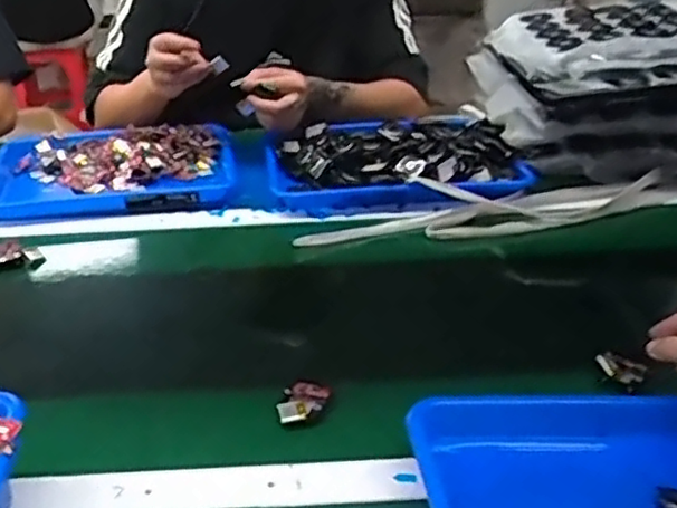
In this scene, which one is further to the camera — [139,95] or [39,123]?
[39,123]

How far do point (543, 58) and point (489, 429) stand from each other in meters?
0.423

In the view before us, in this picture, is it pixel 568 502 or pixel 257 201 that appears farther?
pixel 257 201

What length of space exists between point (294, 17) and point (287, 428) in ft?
2.049

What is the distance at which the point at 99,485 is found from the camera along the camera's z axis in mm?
539

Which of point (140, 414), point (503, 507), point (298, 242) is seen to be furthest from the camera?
point (298, 242)

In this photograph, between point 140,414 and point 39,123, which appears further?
point 39,123

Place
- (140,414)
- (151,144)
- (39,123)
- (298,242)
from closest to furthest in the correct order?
(140,414)
(298,242)
(151,144)
(39,123)

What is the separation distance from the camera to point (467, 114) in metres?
0.935

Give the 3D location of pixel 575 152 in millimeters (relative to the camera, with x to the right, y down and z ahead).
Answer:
(247, -106, 832)

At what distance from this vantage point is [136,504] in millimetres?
531

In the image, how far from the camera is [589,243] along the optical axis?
85.3 centimetres

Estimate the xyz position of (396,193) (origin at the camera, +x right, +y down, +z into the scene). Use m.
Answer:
(0.061, -0.064, 0.830)

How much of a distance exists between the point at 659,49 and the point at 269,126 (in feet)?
1.401

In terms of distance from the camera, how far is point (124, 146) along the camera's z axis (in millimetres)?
948

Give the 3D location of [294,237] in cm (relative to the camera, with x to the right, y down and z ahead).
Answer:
(-4.9, -1.8, 84.1)

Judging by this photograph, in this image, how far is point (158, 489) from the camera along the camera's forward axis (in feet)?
1.767

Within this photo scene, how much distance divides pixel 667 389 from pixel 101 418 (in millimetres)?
442

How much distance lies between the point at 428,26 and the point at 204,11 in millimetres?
715

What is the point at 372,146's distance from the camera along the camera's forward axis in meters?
0.879

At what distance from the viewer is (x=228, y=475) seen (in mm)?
552

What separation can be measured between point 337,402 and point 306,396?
0.026m

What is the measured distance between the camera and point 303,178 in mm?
899
